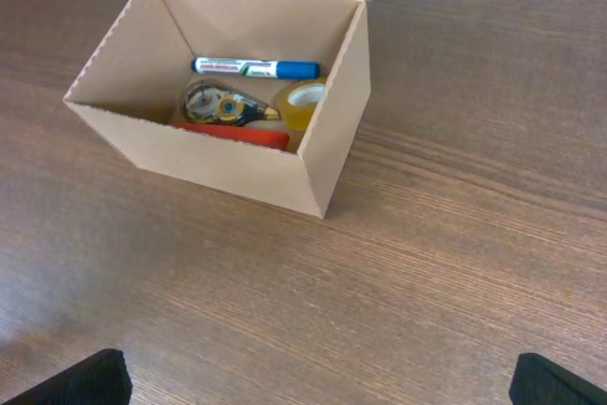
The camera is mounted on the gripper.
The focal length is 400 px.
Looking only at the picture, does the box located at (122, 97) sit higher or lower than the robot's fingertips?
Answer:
In the picture, the box located at (122, 97) appears higher than the robot's fingertips.
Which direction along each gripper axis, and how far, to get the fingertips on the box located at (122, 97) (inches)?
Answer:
In the end effector's own frame, reaching the box located at (122, 97) takes a move of 6.7 inches to the left, 1.1 inches up and 10.9 inches forward.
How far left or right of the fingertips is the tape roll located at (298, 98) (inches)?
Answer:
For the tape roll located at (298, 98): 0.9 inches to the left.
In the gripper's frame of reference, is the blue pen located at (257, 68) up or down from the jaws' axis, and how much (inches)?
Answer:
The gripper's vertical error to the blue pen located at (257, 68), expressed in its own frame, is 1.8 inches up.
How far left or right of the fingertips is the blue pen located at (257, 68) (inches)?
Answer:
For the blue pen located at (257, 68): 2.4 inches to the left.
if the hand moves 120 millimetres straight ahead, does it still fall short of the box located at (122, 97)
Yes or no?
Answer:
yes
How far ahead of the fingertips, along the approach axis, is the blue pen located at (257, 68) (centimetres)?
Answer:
That'd be 32.6 centimetres.
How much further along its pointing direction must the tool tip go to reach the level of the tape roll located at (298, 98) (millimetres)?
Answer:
Roughly 303 millimetres.
